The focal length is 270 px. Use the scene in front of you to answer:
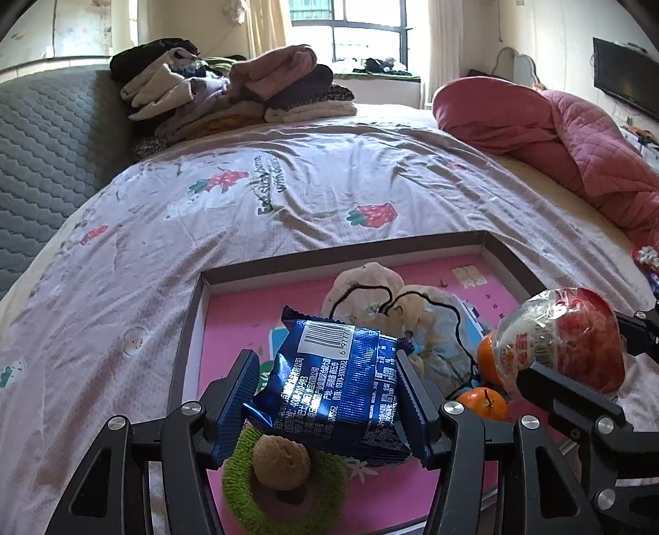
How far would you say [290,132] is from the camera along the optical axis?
68.4 cm

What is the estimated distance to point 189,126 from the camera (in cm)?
91.4

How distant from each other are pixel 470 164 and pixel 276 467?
0.61 m

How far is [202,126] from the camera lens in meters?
0.93

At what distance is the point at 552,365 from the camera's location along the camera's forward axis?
7.8 centimetres

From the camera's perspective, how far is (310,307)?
8.99 inches

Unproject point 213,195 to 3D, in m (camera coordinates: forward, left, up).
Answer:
(0.412, 0.190, 0.122)

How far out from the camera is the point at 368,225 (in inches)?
13.06

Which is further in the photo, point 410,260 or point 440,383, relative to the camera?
point 410,260

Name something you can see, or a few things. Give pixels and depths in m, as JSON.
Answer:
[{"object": "blue packet", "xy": [333, 379], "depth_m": 0.096}, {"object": "pink-lined tray", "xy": [512, 264], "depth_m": 0.230}]

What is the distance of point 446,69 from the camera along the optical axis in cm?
204.6

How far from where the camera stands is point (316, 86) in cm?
92.2

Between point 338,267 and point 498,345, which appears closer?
point 498,345

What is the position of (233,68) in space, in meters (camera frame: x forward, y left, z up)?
(0.842, 0.386, 0.827)

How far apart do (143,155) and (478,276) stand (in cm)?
121.4

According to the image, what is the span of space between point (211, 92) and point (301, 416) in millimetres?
1253

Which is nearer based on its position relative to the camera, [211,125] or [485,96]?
[485,96]
